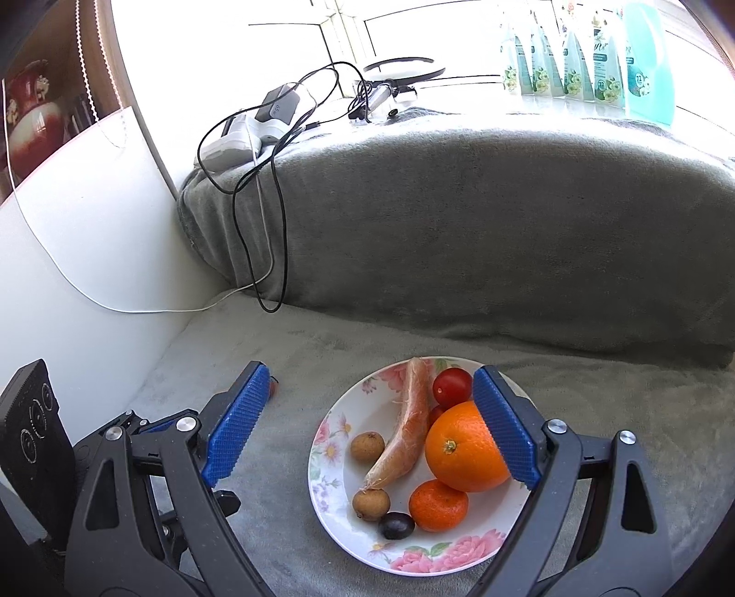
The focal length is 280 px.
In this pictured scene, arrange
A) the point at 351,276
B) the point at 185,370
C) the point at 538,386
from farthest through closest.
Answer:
the point at 185,370, the point at 351,276, the point at 538,386

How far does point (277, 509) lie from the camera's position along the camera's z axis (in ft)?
0.60

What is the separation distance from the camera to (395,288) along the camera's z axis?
29.9 centimetres

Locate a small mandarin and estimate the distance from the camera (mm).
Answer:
(437, 505), 140 mm

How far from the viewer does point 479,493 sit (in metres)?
0.16

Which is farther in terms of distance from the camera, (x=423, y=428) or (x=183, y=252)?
(x=183, y=252)

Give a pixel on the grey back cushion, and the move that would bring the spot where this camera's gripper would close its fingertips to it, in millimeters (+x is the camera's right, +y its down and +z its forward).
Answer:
[460, 221], offset (70, -90, 79)

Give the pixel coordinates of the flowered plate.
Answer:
(437, 558)

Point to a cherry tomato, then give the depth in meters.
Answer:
(453, 386), 0.195 meters

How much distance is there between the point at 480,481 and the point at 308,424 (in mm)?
174

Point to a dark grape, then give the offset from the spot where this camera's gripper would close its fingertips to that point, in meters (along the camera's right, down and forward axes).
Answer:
(396, 525), offset (0.017, 0.120, 0.010)

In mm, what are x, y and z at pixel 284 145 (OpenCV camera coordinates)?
(-91, -154, 265)

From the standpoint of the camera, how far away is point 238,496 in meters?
0.20

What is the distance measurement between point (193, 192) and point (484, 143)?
390mm

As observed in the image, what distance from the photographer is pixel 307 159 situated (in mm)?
233

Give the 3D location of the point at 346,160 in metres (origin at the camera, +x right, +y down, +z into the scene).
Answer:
(-0.019, -0.106, 0.214)

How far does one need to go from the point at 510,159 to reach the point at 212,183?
0.35 meters

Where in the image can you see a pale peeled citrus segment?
(404,427)

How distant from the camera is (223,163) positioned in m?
0.31

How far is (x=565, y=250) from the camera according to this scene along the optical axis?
178 millimetres

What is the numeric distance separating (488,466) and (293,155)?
29.2 cm

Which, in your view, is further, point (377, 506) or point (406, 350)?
point (406, 350)

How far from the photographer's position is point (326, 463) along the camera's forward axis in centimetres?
19.1
